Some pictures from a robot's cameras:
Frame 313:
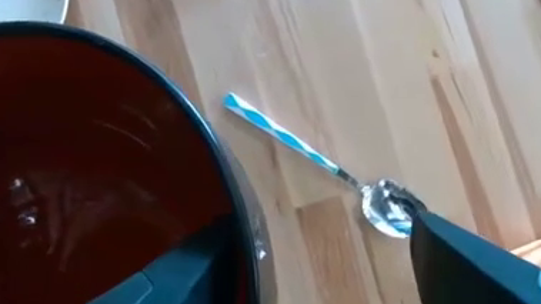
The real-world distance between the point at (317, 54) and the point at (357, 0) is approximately 2.2 inches.
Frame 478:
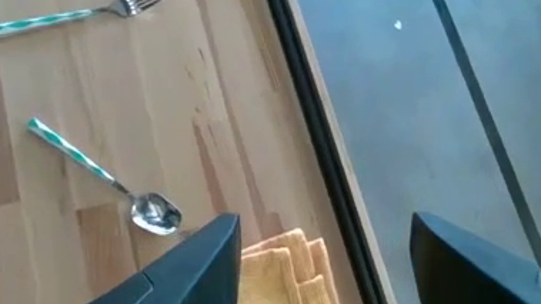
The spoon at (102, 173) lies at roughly 18.5 inches from the camera.
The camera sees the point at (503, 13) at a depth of 86.3 inches.
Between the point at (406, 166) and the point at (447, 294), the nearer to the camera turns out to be the point at (447, 294).
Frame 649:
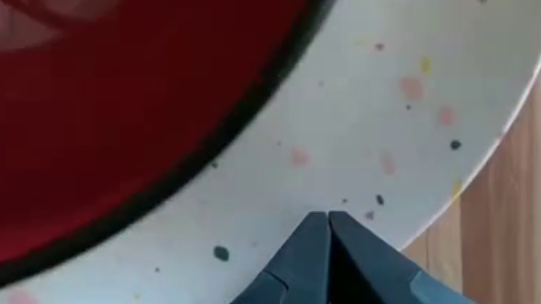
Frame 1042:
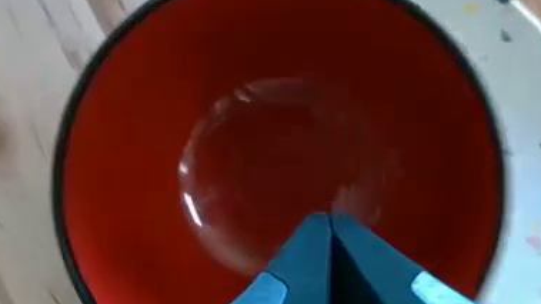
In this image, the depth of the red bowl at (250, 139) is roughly 7.1 inches.
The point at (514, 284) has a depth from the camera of 6.8 inches.
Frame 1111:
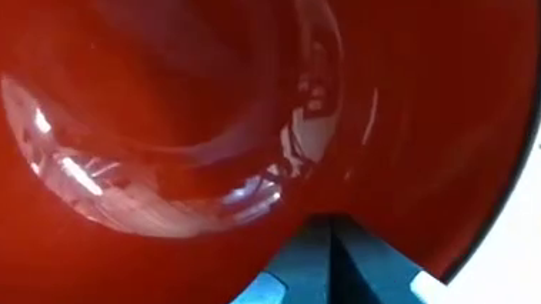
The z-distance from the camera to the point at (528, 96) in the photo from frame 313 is 14.7 inches.
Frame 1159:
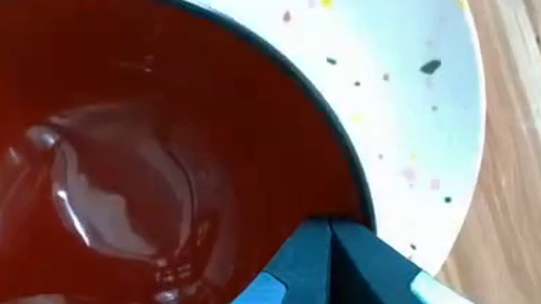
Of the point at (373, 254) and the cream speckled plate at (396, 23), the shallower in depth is the point at (373, 254).
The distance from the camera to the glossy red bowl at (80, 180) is 5.6 inches.
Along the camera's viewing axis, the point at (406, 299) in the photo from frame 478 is 60.3 inches out.
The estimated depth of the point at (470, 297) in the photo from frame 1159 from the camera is 7.4 inches.
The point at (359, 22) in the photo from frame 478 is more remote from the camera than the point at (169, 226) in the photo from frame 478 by 54.0 inches.
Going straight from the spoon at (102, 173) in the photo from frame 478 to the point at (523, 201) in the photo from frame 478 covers 72.7 inches.
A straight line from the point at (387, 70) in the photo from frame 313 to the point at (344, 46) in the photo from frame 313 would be 1.6 inches long.
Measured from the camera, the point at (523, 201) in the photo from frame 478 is 73.2 inches away.
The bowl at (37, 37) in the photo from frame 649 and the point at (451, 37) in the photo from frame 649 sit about 3.9 inches from each other.
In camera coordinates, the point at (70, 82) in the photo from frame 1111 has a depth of 5.3 inches.
